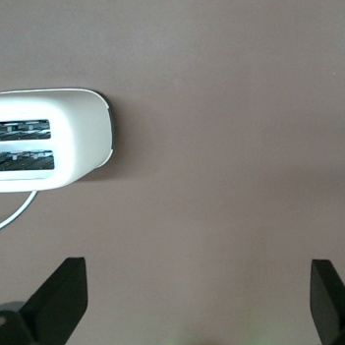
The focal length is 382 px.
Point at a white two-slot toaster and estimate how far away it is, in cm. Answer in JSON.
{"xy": [13, 144], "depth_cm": 53.5}
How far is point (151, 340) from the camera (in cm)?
72.3
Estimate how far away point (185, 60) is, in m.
0.632
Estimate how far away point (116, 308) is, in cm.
71.4
